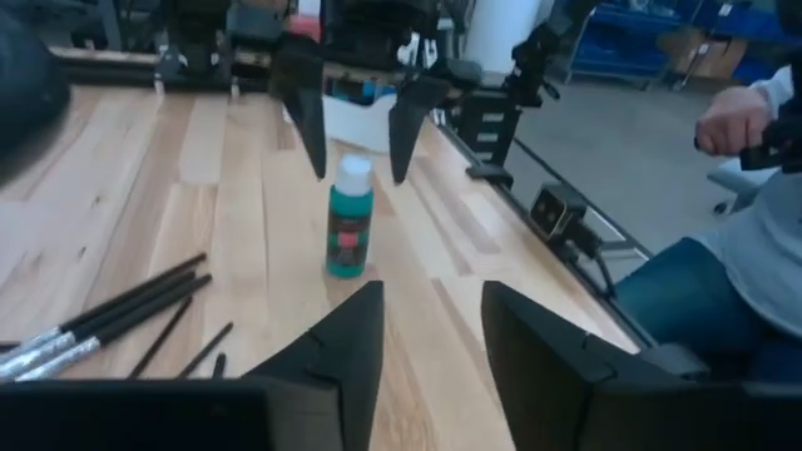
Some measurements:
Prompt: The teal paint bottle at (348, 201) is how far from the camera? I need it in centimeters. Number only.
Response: 29.5

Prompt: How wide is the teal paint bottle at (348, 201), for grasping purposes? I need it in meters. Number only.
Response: 0.032

